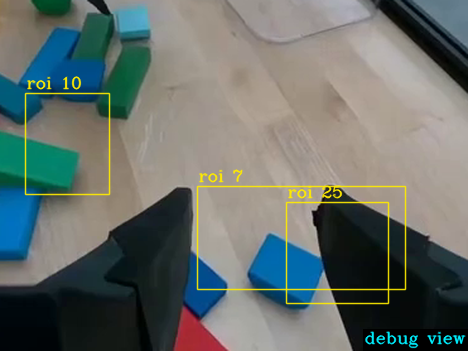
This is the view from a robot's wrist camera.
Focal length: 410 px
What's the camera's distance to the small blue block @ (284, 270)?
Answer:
237 millimetres
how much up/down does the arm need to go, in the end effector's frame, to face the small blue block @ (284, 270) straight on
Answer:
Down 102 millimetres
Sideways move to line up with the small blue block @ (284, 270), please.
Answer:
Right 26 millimetres
